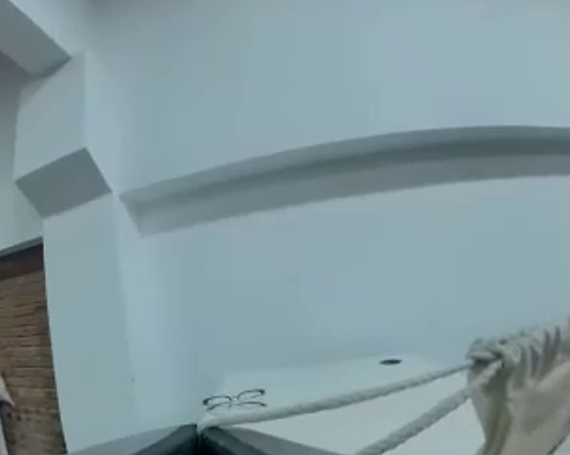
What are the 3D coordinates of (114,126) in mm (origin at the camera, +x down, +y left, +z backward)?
(-476, 703, -1093)

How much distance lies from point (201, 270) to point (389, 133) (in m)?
0.874

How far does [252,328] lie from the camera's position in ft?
3.500

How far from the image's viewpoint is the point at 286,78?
3.711 ft

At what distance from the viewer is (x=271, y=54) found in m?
1.162

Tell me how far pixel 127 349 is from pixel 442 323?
120.1cm

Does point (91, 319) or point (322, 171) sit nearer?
point (91, 319)

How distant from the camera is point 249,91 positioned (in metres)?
1.122

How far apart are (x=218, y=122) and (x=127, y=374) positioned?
103.4 cm

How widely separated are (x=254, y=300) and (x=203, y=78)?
3.085 feet

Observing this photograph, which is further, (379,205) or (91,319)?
(379,205)

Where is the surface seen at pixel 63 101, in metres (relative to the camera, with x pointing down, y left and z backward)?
(-0.581, 0.864, -0.941)

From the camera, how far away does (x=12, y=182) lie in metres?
1.125

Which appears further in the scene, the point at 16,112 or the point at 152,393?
the point at 16,112

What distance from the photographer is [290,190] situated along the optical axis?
1185 mm

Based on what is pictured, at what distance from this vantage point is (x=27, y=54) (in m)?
0.863

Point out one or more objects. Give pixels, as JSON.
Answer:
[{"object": "bag", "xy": [544, 374]}, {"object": "cord", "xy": [366, 399]}]

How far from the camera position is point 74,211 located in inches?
39.17
